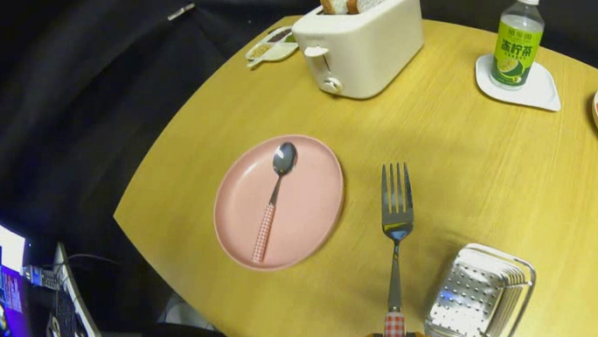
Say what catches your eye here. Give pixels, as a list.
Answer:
- fork (397, 232)

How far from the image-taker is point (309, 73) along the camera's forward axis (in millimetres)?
563

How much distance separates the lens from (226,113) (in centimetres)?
60.0

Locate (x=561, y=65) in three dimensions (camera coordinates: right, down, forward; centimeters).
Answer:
(45.9, -27.8, 35.1)

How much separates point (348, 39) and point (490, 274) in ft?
1.215

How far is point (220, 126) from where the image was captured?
1.905ft

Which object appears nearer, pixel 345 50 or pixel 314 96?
pixel 345 50

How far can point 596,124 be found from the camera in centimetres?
25.3

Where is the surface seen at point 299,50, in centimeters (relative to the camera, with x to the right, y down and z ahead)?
(-2.4, -32.6, 64.4)

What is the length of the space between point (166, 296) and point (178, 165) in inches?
38.31

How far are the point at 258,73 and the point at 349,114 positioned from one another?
12.51 inches

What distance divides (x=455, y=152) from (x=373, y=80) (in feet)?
0.576

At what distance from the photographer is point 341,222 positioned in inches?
13.84

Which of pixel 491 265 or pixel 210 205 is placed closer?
pixel 491 265

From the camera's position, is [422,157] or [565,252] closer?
[565,252]

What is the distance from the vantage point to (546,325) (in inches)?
6.81

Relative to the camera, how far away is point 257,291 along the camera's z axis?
35.3 cm

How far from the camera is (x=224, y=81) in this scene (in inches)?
27.66
